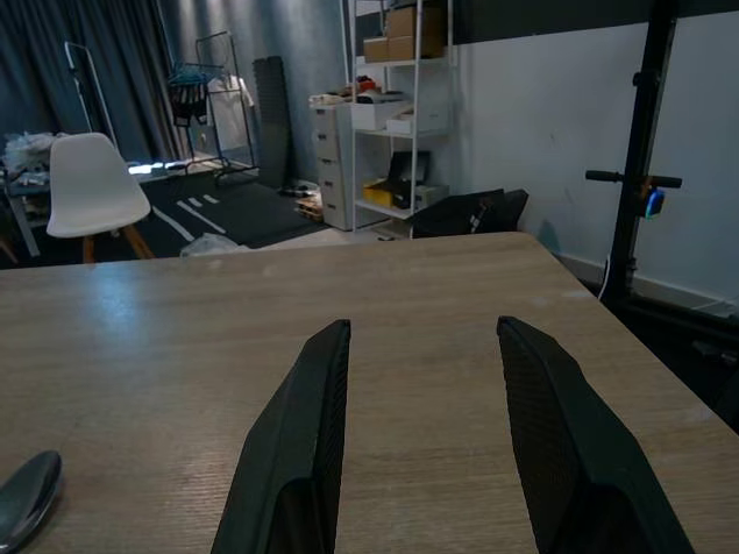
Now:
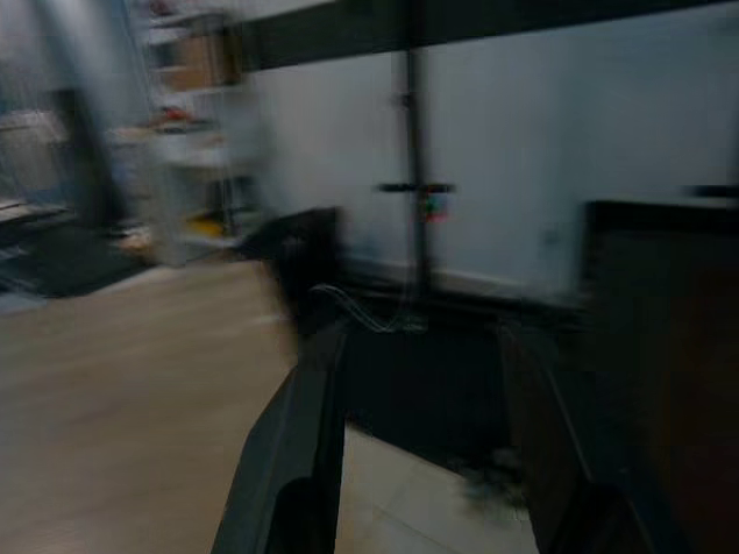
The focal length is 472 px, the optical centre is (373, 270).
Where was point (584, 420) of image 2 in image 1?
on the gripper
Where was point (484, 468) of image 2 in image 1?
hidden
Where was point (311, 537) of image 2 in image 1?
on the gripper
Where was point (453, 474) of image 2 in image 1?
hidden
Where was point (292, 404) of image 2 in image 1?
on the gripper
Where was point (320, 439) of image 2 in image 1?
on the gripper
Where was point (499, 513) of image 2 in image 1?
out of view
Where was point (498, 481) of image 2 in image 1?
hidden
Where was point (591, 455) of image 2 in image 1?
on the gripper
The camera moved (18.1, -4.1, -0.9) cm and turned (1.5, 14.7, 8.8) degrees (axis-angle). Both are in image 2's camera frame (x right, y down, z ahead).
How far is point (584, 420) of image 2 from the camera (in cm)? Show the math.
In image 1: it moves with the camera, so can't triangulate
Depth ≈ 7.1 cm
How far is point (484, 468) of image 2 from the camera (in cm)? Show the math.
In image 1: hidden, so can't triangulate
Depth ≈ 101.2 cm
